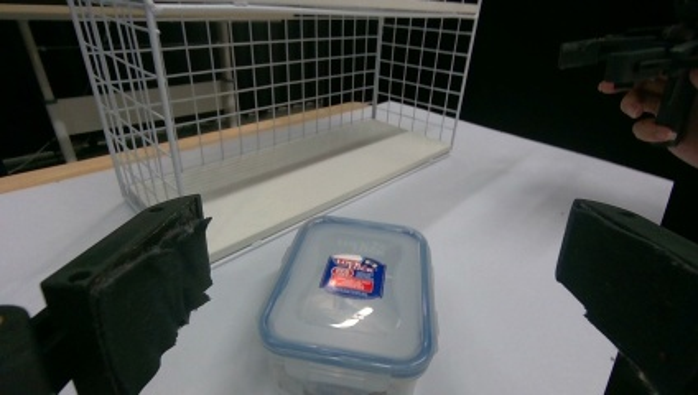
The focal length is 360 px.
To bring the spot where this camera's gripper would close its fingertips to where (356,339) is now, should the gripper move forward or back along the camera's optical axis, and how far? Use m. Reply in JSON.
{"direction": "forward", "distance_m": 0.066}

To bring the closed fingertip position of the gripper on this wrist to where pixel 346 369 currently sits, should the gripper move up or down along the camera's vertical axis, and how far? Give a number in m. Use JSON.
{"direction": "down", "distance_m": 0.075}

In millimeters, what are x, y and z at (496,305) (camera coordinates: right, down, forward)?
(114, 83, 275)

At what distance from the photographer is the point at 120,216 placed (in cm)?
34.8

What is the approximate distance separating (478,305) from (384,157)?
0.254 metres

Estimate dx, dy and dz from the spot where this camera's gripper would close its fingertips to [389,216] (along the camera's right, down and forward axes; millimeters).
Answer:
(33, 12, 265)

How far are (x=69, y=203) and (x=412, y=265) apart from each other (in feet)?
1.154

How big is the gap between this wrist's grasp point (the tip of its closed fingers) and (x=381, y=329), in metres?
0.095

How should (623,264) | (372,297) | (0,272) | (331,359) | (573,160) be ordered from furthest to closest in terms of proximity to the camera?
(573,160)
(0,272)
(372,297)
(331,359)
(623,264)

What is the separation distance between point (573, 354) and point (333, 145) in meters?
0.362

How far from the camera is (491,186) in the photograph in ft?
1.488

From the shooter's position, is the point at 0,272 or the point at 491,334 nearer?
the point at 491,334

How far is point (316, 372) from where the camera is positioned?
17.8 centimetres

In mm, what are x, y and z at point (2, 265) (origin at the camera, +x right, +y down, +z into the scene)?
(-272, 53, 279)

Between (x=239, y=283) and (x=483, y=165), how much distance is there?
0.379 m

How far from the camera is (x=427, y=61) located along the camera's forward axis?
2.643 ft

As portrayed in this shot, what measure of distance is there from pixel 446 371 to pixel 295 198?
0.218m

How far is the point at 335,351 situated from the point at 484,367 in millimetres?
113

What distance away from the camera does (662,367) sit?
0.064m

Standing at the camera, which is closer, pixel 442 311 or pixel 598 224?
pixel 598 224

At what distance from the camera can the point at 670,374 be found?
2.47 inches

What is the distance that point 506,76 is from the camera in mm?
741

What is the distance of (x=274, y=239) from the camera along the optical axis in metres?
0.330

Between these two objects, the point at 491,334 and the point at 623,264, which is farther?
the point at 491,334

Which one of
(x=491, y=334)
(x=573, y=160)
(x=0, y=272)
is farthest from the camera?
(x=573, y=160)

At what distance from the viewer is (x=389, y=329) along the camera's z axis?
0.186 m

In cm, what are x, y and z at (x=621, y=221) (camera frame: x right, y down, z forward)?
(5.6, 0.5, 7.4)
